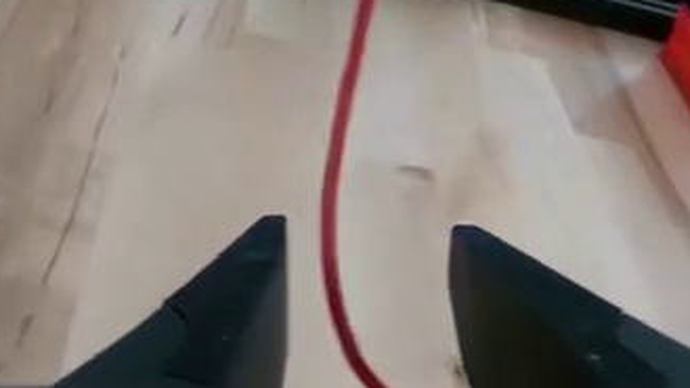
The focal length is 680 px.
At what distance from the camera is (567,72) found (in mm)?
399

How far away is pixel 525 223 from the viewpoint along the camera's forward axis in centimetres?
29.9

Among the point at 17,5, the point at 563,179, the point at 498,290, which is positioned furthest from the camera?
the point at 563,179

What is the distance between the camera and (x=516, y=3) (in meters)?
0.43

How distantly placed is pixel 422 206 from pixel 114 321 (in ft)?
0.44

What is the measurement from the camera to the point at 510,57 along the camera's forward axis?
392mm

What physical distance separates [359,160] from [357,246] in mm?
48

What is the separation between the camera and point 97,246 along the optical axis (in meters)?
0.23

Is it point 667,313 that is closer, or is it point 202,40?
point 667,313

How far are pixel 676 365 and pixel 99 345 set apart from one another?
0.18m

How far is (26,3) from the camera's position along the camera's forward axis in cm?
29.9

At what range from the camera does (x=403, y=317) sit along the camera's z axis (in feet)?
0.81

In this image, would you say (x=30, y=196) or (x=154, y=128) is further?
(x=154, y=128)

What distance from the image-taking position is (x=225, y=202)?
257mm

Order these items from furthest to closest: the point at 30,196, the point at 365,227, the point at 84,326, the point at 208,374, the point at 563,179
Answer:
the point at 563,179, the point at 365,227, the point at 30,196, the point at 84,326, the point at 208,374

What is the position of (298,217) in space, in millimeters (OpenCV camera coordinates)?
(-18, 8, 263)

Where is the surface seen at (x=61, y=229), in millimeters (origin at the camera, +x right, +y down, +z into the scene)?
(-96, 12, 227)

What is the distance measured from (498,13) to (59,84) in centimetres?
27.2

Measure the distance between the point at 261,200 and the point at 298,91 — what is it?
73 mm

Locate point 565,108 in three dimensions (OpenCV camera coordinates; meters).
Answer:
(0.119, -0.047, 0.371)

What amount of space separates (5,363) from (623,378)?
181mm

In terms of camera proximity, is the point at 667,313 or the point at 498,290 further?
the point at 667,313

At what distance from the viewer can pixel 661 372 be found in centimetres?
6.4
